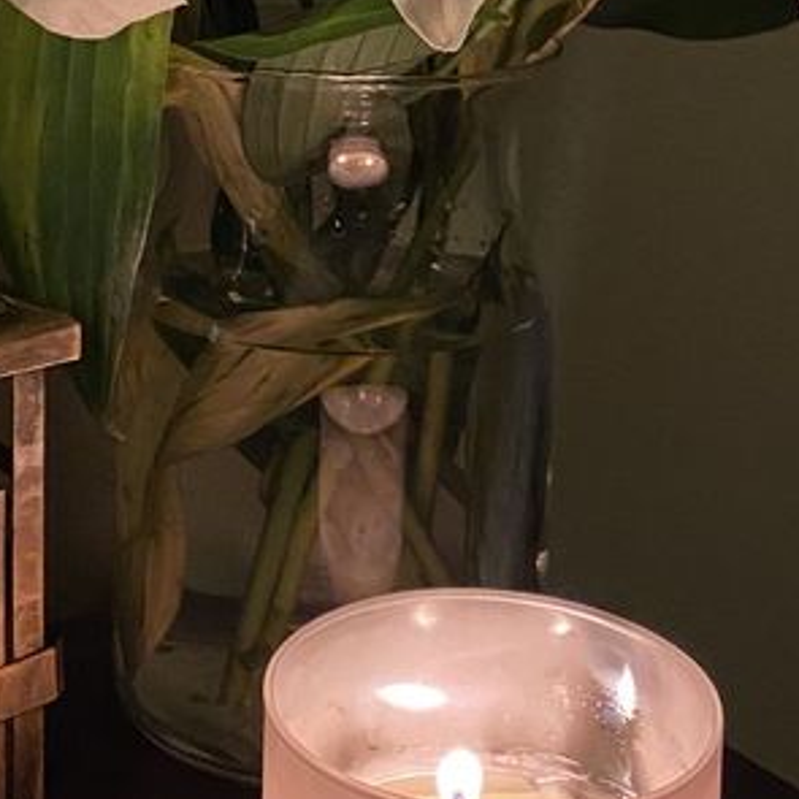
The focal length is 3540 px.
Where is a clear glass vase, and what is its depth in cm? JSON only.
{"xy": [318, 380], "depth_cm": 94.4}
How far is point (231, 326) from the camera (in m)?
0.947
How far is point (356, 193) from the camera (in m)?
0.940
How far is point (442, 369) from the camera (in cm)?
95.5
